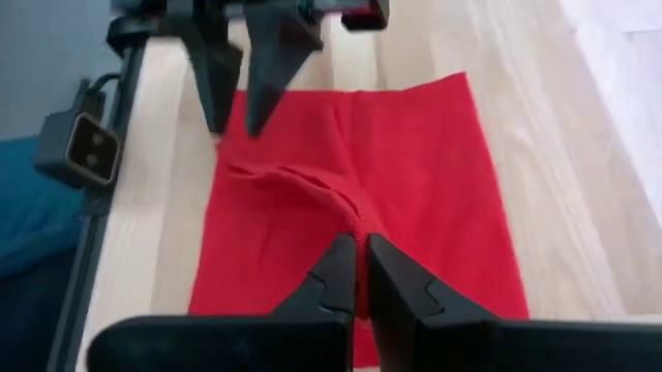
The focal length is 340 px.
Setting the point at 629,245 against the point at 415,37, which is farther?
the point at 415,37

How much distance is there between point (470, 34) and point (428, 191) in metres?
0.175

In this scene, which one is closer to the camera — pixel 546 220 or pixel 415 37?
pixel 546 220

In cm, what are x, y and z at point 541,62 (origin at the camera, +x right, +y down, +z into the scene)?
(19.5, -11.6, 30.8)

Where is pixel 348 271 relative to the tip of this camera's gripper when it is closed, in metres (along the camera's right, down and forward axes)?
(-0.007, 0.000, -0.034)

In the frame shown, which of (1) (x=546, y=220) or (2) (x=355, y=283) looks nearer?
(2) (x=355, y=283)

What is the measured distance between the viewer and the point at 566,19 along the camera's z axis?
327 mm

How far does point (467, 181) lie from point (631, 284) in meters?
0.130

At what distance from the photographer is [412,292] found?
0.067 metres

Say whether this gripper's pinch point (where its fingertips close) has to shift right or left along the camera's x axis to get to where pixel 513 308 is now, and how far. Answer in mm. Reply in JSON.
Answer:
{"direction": "right", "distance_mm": 113}

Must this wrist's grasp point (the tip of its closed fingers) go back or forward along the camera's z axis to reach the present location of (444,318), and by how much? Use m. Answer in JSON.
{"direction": "back", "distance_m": 0.052}

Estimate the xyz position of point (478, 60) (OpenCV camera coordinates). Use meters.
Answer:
(0.137, -0.119, 0.311)

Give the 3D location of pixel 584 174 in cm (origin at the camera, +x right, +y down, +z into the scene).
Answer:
(20.2, -1.1, 26.4)

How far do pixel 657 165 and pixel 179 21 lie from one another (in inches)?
14.54

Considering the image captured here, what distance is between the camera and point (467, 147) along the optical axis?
27.3cm

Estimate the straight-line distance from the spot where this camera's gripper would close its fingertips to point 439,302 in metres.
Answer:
0.047

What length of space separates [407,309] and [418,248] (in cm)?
18.7

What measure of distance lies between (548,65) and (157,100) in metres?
0.361

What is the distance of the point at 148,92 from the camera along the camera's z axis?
309 mm

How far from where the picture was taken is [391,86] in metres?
0.303

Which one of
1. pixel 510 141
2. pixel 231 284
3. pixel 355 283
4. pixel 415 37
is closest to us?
pixel 355 283

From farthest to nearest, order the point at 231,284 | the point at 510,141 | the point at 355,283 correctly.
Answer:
the point at 510,141 > the point at 231,284 > the point at 355,283

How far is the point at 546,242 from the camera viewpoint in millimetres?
244

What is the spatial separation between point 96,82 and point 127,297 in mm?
182

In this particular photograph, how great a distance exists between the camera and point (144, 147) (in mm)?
287

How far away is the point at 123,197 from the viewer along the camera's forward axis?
269 millimetres

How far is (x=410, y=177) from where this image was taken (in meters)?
0.265
